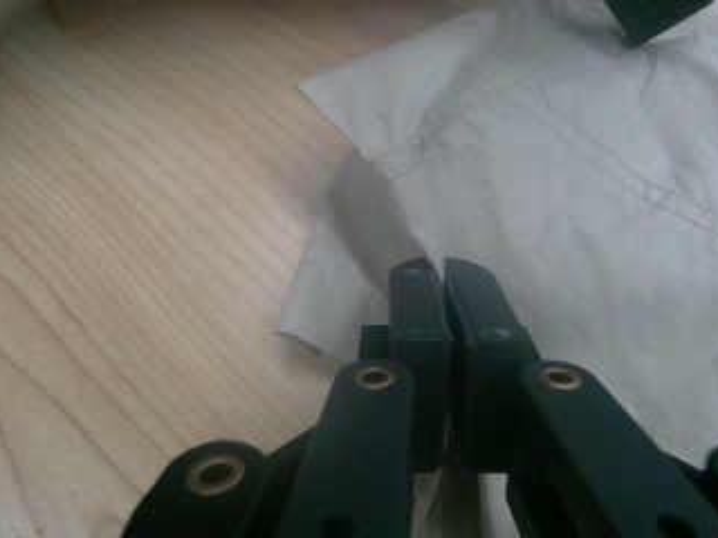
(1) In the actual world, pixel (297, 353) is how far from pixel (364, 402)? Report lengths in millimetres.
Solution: About 46 millimetres.
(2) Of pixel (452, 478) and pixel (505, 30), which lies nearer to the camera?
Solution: Pixel (452, 478).
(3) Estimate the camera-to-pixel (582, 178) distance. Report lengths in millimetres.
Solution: About 110 millimetres.
